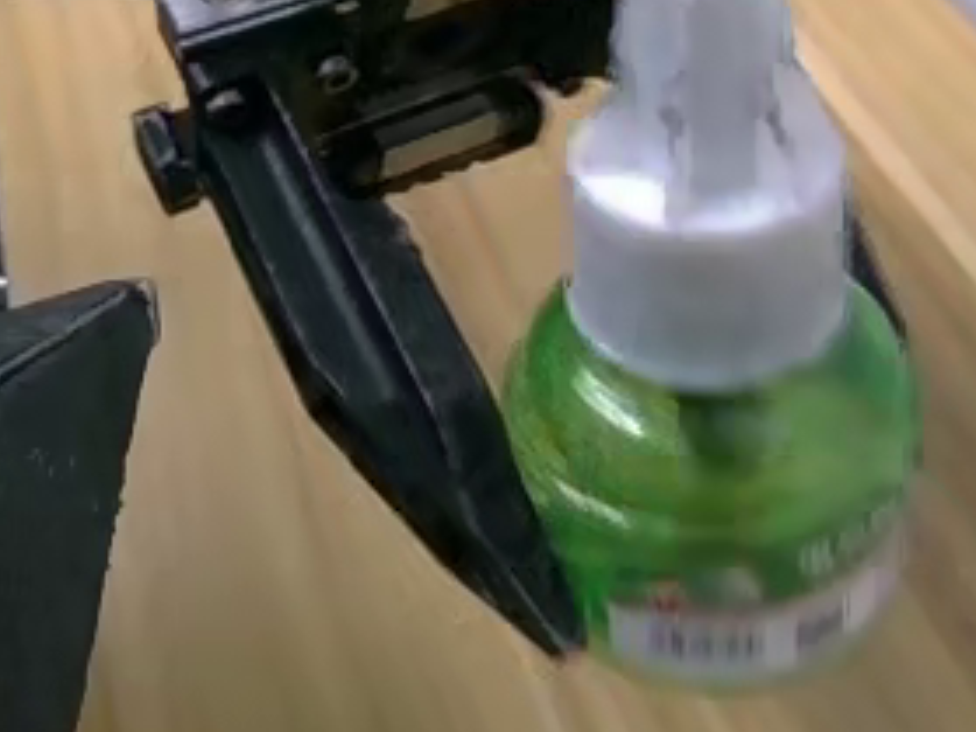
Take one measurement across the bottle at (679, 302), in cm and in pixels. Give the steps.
Physical size ≈ 6.5 cm
Opposite edges: (614, 89), (794, 674)
Size in pixels = √((794 - 614)² + (674 - 89)²) = 612 px
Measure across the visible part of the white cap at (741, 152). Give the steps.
Physical size ≈ 2.7 cm
Opposite edges: (571, 152), (841, 152)
Size in pixels = 841 - 571 = 270 px
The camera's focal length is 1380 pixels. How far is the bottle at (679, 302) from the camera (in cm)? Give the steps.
Depth = focal length × physical size / size in pixels = 1380 × 6.5 / 612 = 14.7 cm
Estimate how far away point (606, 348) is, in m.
0.140
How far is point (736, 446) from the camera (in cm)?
13.4
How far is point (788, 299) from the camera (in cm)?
12.9
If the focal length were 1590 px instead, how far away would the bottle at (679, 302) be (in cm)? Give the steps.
Depth = focal length × physical size / size in pixels = 1590 × 6.5 / 612 = 16.9 cm
